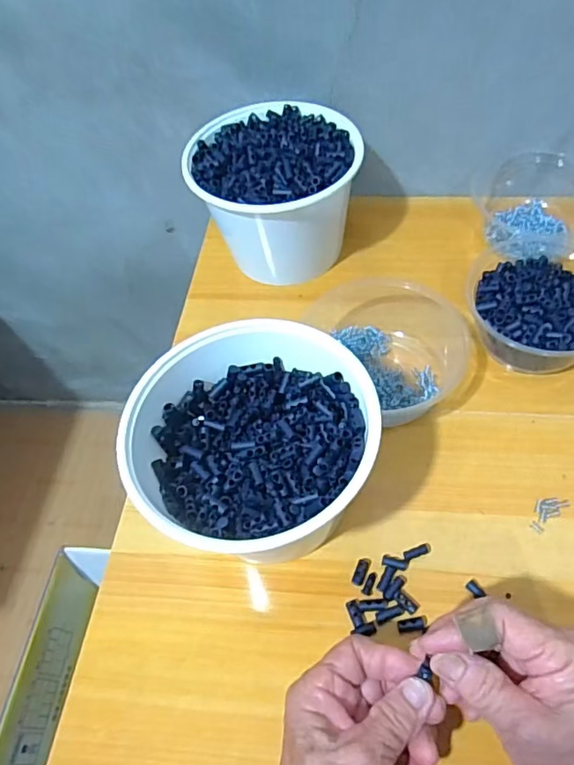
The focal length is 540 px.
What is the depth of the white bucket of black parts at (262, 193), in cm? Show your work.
Endpoints: (273, 102), (273, 285)
True span ≈ 19.3 cm
Apparent span = 285 − 102 = 183 px
Distance from the camera = focal length × true span / apparent span = 540 × 19.3 / 183 = 57.0 cm
